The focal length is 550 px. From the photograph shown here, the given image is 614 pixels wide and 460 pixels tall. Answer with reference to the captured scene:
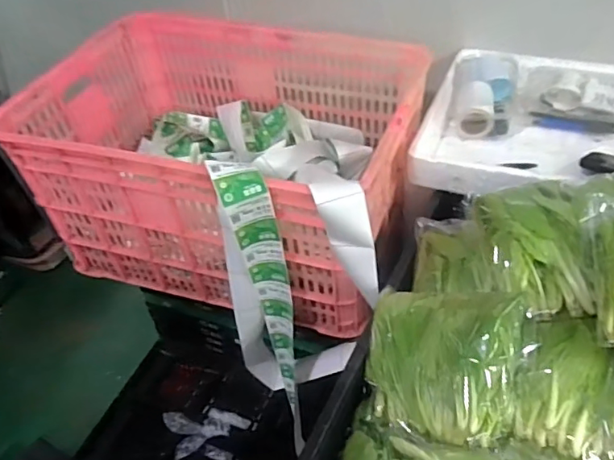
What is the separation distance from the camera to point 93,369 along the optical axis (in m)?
1.680

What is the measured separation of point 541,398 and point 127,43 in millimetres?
958

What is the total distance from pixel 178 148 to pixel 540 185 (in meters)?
0.722

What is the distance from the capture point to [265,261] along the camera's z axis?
2.556ft

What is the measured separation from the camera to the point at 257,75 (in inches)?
42.89

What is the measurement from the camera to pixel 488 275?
66.8cm

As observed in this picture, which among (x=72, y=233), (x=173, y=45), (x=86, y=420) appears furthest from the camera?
(x=86, y=420)

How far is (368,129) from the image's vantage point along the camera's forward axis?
3.477 ft

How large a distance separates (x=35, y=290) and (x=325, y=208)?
1516 mm

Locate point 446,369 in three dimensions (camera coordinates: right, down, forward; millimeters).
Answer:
(156, 155, 586)

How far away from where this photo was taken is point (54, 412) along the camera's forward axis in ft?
5.135

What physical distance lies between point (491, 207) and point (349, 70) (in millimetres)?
456

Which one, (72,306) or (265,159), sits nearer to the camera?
(265,159)

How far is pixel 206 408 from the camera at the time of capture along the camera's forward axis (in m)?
1.349

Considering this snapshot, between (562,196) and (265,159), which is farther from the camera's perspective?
(265,159)

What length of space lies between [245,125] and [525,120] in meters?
0.523

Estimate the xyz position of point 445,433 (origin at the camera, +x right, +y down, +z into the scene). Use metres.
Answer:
(0.152, 0.222, 0.570)

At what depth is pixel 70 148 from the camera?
81.6 cm

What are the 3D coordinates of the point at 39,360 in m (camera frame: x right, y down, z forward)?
(-0.821, 0.407, 1.712)

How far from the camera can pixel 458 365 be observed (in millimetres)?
577

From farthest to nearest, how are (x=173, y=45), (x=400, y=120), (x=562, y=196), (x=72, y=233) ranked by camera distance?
1. (x=173, y=45)
2. (x=72, y=233)
3. (x=400, y=120)
4. (x=562, y=196)

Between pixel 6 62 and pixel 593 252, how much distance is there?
174.6 cm

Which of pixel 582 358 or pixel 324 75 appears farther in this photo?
pixel 324 75
